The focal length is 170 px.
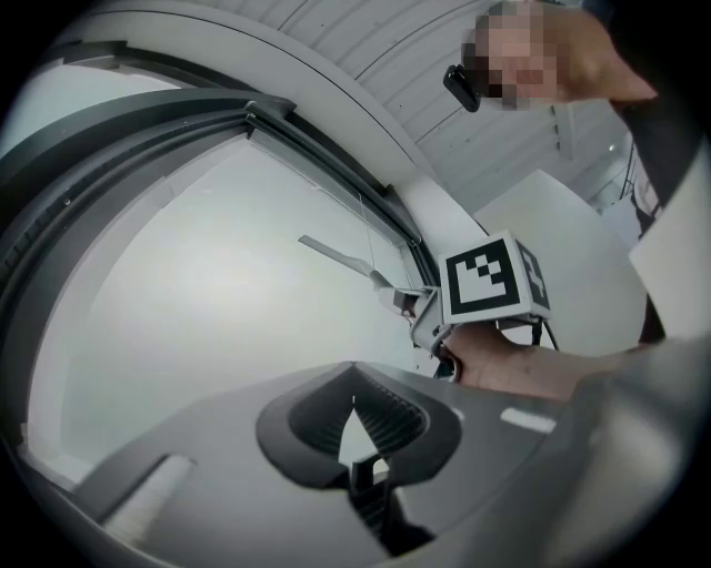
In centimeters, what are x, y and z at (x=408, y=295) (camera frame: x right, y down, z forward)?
(5.9, 1.3, 18.5)

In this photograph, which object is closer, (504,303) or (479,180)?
(504,303)

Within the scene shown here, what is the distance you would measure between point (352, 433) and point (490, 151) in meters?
2.315

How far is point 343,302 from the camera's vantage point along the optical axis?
0.328 m

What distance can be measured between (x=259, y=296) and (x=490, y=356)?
26.6 centimetres

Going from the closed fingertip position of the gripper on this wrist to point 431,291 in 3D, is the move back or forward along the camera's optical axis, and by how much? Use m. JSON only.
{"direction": "forward", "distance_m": 0.040}

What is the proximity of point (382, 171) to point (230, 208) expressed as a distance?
1.206 metres

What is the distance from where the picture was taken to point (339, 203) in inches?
22.00

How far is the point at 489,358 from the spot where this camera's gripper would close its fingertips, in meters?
0.102

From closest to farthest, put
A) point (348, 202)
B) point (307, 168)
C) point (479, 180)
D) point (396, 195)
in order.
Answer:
point (307, 168), point (348, 202), point (396, 195), point (479, 180)

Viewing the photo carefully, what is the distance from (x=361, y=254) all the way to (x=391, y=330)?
0.228 m

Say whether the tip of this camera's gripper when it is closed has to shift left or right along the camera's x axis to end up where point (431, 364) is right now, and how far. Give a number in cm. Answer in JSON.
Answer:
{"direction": "right", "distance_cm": 6.4}

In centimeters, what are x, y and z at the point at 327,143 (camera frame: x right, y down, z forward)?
(-19.0, -92.6, 90.1)

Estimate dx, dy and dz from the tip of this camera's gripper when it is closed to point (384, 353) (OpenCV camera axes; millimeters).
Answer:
(53, 93, 228)

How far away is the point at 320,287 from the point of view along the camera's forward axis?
30.3 centimetres

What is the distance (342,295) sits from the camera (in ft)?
1.100

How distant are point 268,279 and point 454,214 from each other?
0.838 meters

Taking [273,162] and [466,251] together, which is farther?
[273,162]

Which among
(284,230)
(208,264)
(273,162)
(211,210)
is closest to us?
(208,264)

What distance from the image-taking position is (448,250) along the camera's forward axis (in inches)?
26.85

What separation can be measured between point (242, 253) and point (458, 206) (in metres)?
0.886

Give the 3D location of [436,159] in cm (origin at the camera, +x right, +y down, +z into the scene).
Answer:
(74.6, -117.5, 126.6)

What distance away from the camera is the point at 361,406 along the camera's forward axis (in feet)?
0.311

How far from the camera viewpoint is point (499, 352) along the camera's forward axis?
0.355 feet

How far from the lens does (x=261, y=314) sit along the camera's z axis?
0.201 m

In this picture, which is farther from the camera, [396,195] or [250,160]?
[396,195]

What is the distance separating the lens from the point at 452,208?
2.381 ft
